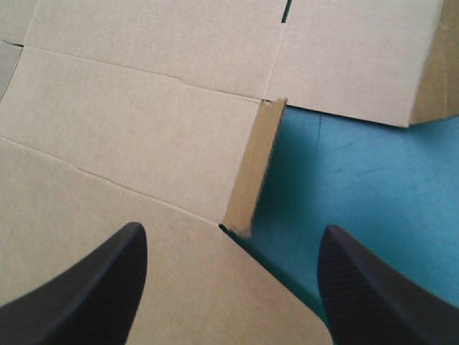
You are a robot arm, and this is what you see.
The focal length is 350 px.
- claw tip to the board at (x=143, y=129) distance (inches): 8
